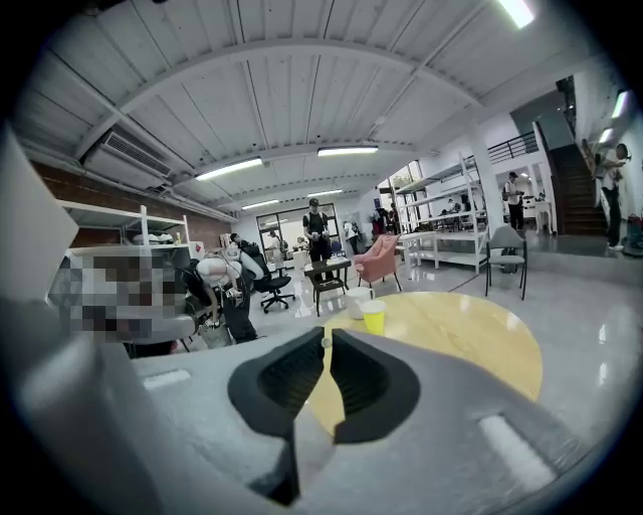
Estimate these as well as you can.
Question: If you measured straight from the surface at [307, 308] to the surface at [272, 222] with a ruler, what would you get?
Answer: Approx. 12.3 feet.

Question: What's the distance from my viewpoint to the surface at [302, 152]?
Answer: Approx. 8.6 feet.

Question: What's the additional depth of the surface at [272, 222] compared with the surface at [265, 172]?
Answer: Approx. 5.8 feet.

